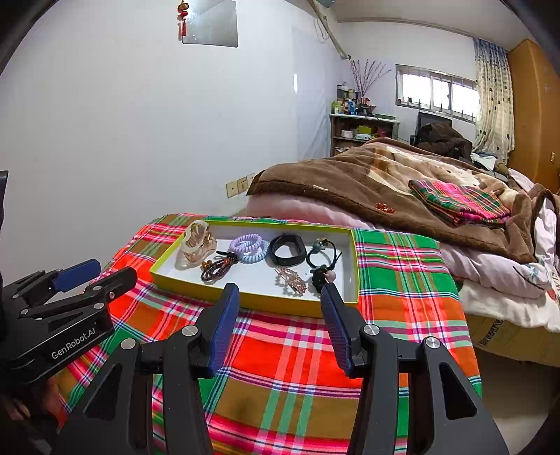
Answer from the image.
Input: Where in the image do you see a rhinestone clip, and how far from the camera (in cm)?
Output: <291, 280>, 29 centimetres
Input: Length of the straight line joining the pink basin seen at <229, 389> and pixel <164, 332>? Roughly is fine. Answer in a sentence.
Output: I can't answer that: there isn't a pink basin in the photo.
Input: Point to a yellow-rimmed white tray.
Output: <252, 305>
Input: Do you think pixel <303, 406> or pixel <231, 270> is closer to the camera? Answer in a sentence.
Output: In the depth comparison of pixel <303, 406> and pixel <231, 270>, the closer one is pixel <303, 406>.
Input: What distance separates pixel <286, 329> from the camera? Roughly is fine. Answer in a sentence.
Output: Pixel <286, 329> sits 22 centimetres from the camera.
